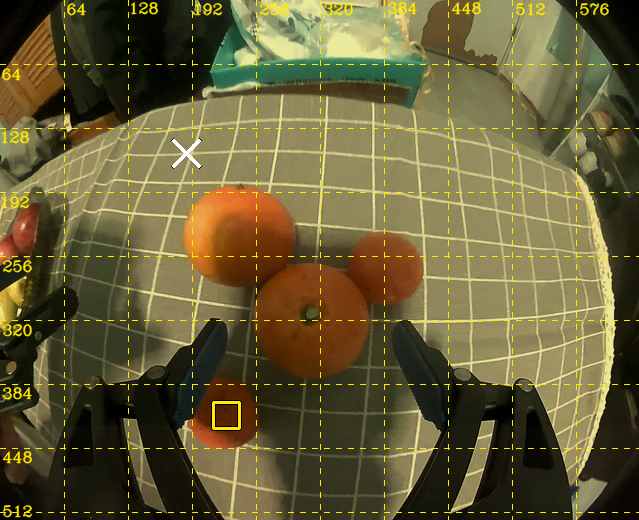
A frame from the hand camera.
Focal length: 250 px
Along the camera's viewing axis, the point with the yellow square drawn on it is 103 mm out.
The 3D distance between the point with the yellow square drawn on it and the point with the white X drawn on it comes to 213 mm.
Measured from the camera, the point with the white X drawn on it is 195 mm away.
